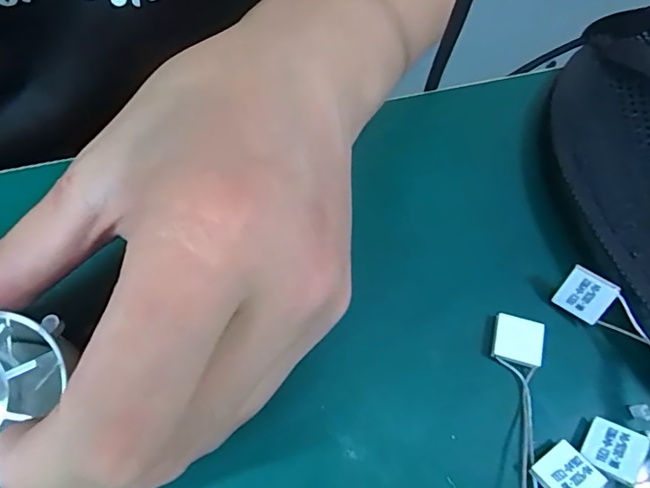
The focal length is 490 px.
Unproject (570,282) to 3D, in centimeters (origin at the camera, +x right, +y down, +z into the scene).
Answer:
(8.6, 1.3, 17.5)

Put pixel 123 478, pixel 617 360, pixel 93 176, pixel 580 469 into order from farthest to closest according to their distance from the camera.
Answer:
1. pixel 617 360
2. pixel 580 469
3. pixel 93 176
4. pixel 123 478

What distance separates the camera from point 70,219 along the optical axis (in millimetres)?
130

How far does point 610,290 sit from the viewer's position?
16.8 cm

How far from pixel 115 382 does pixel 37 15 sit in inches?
7.96

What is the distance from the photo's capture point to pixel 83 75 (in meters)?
0.235

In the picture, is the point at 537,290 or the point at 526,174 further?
the point at 526,174

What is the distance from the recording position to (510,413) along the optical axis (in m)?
0.163

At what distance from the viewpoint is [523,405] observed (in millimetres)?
164

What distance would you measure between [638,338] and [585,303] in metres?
0.019

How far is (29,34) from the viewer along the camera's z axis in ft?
0.716

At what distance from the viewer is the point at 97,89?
24.1 centimetres

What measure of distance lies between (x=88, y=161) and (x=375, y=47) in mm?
108

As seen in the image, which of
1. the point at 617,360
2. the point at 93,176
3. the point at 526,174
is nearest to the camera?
the point at 93,176

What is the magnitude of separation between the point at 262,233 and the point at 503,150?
0.488ft

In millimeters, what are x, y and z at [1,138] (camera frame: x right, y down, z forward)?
(-183, -60, 267)

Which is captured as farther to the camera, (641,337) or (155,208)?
(641,337)

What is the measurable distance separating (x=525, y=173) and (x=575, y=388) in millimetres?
85

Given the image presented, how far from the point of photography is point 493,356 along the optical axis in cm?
16.9

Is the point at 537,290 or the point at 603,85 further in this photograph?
the point at 603,85

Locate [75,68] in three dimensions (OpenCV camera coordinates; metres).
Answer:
(-0.122, -0.086, 0.232)

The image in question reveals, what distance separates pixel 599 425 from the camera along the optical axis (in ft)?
0.523

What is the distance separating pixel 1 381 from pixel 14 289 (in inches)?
1.07
